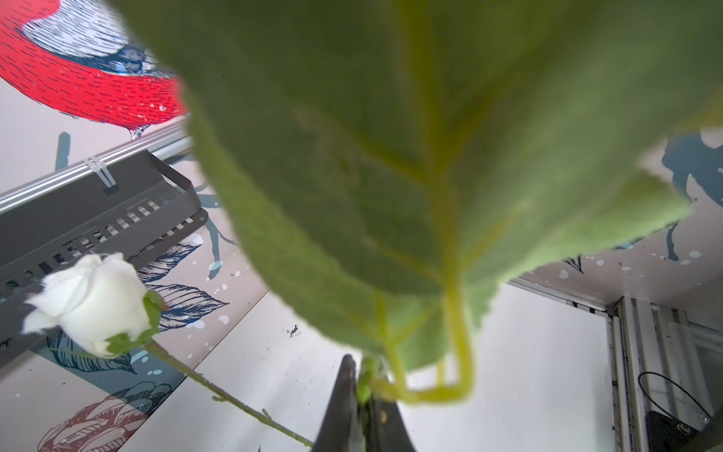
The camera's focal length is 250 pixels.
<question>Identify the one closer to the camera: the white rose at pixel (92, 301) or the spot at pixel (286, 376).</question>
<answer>The white rose at pixel (92, 301)</answer>
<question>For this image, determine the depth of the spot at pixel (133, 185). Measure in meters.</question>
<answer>Approx. 0.379 m</answer>
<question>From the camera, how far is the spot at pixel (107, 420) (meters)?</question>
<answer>Approx. 0.460 m</answer>
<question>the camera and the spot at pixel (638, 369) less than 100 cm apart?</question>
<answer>Yep</answer>
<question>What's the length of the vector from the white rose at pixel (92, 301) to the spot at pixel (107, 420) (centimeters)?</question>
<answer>Approx. 54.4 cm</answer>
